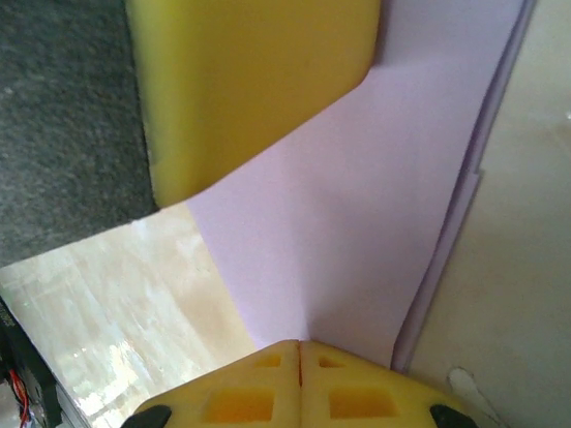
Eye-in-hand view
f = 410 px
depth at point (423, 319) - 0.071 m
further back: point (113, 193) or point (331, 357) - point (331, 357)
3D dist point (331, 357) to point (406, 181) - 0.039 m
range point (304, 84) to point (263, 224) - 0.047 m
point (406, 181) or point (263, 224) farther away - point (263, 224)
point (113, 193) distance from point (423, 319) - 0.055 m
